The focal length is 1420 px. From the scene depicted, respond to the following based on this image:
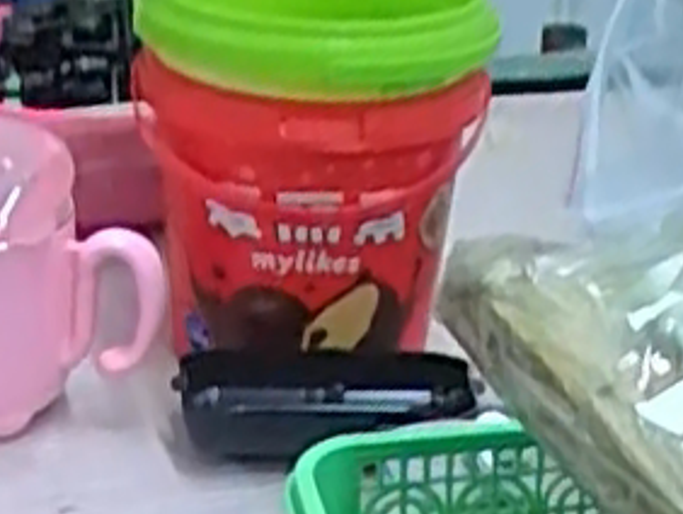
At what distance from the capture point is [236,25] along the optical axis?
50.9 cm

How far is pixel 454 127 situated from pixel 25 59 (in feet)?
0.712

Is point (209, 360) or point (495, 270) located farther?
point (209, 360)

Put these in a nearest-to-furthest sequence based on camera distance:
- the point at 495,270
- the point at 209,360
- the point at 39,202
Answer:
1. the point at 495,270
2. the point at 39,202
3. the point at 209,360

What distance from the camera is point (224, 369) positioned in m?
0.535

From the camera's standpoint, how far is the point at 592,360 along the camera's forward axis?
308mm

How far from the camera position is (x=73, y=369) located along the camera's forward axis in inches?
20.67

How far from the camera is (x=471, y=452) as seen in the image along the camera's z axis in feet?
1.410

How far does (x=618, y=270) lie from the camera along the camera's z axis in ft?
1.109

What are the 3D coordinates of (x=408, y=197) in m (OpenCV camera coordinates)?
(0.024, -0.022, 0.527)

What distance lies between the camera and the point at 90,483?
497 millimetres

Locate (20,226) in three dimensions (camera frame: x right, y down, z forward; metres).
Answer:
(-0.108, -0.010, 0.478)

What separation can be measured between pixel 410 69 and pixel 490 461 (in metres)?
0.146

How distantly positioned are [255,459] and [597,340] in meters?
0.224

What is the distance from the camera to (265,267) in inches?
20.69

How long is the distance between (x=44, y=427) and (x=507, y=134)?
0.415 m

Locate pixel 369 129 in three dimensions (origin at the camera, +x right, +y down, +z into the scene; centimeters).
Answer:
(1.0, -4.4, 50.2)

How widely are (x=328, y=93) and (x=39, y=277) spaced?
4.60 inches

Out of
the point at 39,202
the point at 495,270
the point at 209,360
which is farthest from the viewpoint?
the point at 209,360

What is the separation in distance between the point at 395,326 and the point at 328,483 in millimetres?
142

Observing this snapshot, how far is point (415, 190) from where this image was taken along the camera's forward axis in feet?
1.738

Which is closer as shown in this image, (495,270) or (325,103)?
(495,270)

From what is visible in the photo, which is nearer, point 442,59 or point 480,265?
point 480,265
